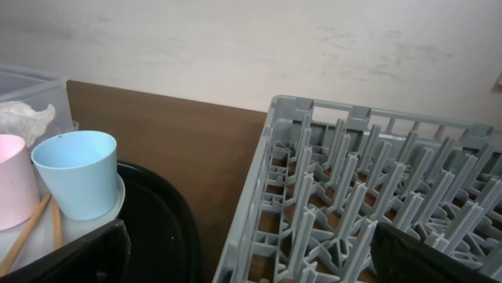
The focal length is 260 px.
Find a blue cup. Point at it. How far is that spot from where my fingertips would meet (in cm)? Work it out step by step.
Where the fingertips would meet: at (248, 234), depth ≈ 9.5 cm
Blue cup: at (74, 158), depth ≈ 28.9 cm
Ahead = object depth - fingertip depth = 28.9 - 9.5 = 19.4 cm
Right of the fingertips ≈ -20.0 cm
Down from the fingertips ≈ -1.5 cm
Distance = sqrt(ahead^2 + right^2 + down^2) = sqrt(19.4^2 + (-20.0)^2 + (-1.5)^2) = 27.9 cm
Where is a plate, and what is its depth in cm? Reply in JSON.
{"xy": [39, 246], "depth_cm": 26.4}
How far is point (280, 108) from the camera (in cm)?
44.3
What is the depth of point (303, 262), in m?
0.242
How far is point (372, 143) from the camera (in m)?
0.426
